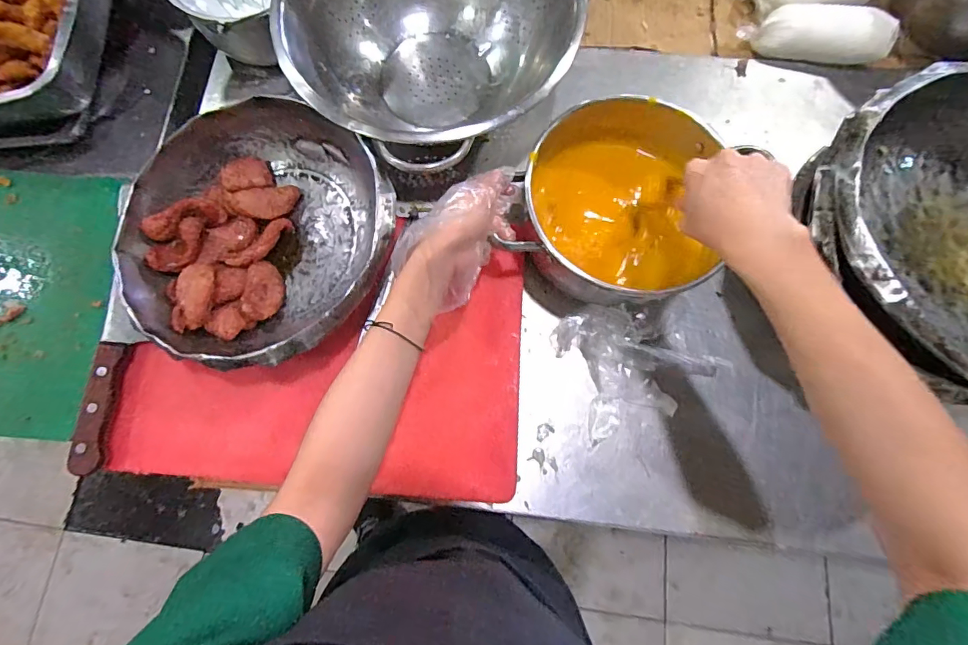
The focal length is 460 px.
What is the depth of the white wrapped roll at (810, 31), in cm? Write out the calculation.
Edge pixels: (739, 34), (899, 34)
True size ~ 20.7 cm
Size in the image = 899 - 739 = 160 px
Distance = focal length * true size / size in the image = 460 * 20.7 / 160 = 59.5 cm
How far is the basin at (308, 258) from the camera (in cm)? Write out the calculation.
Edge pixels: (116, 231), (394, 231)
True size ~ 29.6 cm
Size in the image = 394 - 116 = 278 px
Distance = focal length * true size / size in the image = 460 * 29.6 / 278 = 49.0 cm
